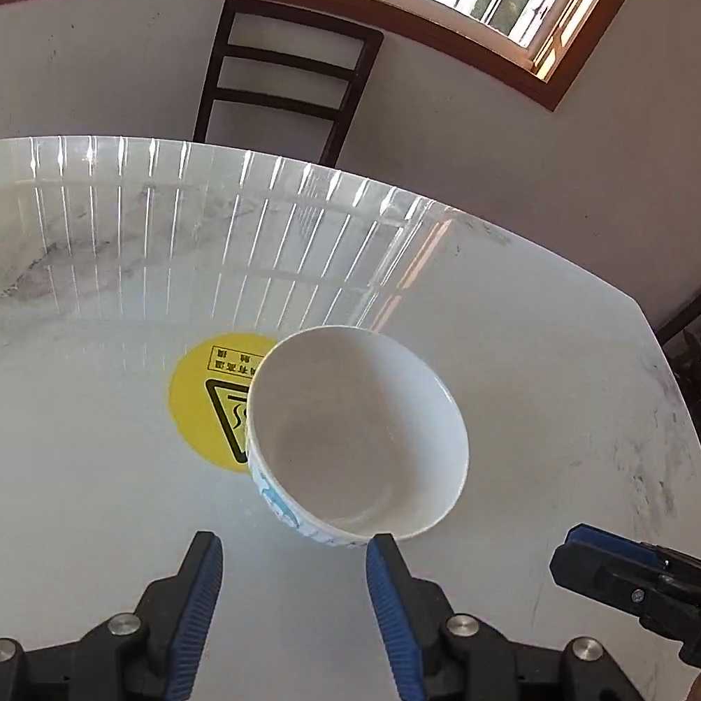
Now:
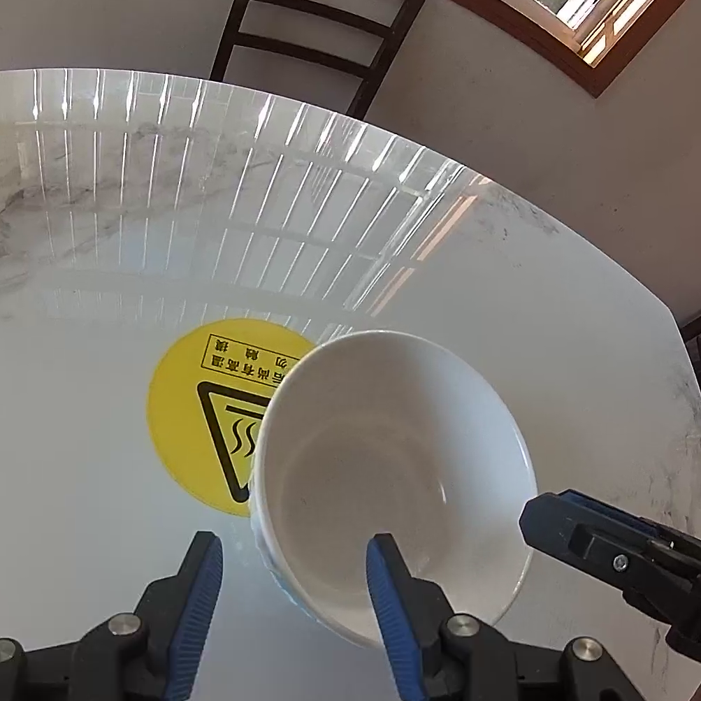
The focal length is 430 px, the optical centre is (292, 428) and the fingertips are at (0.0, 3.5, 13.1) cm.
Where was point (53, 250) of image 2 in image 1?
[85, 289]
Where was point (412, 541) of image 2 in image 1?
[376, 487]
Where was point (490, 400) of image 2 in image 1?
[429, 377]
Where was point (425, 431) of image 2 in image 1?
[377, 402]
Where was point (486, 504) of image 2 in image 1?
[433, 461]
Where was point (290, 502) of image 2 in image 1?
[279, 463]
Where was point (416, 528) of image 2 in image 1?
[379, 478]
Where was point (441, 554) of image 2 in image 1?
[401, 498]
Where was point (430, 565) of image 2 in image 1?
[391, 505]
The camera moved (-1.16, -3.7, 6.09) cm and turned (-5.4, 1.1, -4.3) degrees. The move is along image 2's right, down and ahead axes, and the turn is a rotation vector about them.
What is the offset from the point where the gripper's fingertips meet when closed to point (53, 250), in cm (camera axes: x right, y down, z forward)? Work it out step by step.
In image 1: (85, 289)
Lens distortion: too large to triangulate
Depth ≈ 19.3 cm
Right of the camera ≈ -13.0 cm
Down from the camera ≈ -9.7 cm
Offset = (right, down, depth) − fingertips = (-13.0, -9.7, 19.3) − (0.0, 3.5, 13.1) = (-13.0, -13.2, 6.2) cm
Would the fingertips close on that exact spot? no
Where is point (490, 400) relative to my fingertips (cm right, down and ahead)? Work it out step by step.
In image 1: (429, 377)
Lens distortion: too large to triangulate
Depth ≈ 15.7 cm
Right of the camera ≈ 7.9 cm
Down from the camera ≈ -1.1 cm
Offset = (right, down, depth) − fingertips = (7.9, -1.1, 15.7) − (0.0, 3.5, 13.1) = (7.9, -4.6, 2.6) cm
Would the fingertips close on that exact spot? no
